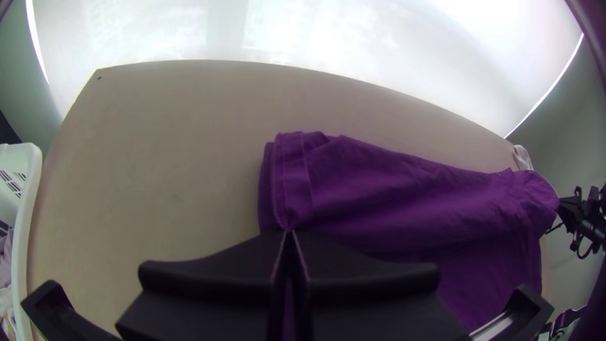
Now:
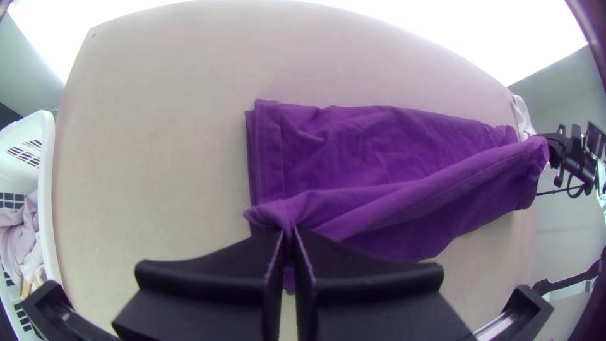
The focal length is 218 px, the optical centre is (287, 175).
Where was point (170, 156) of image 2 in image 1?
[170, 242]
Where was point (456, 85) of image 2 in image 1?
[468, 150]
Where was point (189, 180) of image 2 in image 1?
hidden
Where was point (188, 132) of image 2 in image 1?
[194, 214]
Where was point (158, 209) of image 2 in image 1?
hidden
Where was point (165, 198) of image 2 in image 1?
hidden
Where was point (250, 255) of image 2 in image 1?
on the gripper
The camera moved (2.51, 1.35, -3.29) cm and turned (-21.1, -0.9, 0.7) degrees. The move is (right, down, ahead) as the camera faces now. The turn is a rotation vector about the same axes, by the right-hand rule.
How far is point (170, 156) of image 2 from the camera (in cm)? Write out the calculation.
In image 1: (170, 242)
Lens distortion: too large to triangulate
Depth by eye: about 18.0 cm
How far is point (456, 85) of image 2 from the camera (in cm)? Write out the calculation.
In image 1: (468, 150)
Lens distortion: too large to triangulate
Depth by eye: about 29.5 cm
